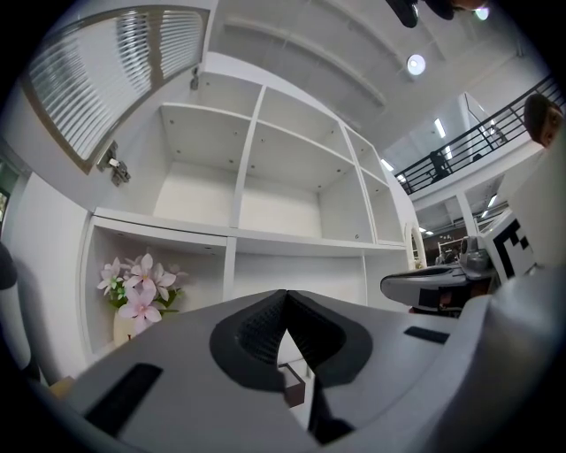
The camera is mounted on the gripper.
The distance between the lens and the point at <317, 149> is 16 inches.
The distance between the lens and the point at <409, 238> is 42 inches.
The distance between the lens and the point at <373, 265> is 24 inches.
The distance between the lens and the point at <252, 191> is 20 inches.
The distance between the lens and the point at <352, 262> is 24 inches.
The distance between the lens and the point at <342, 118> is 143 inches.
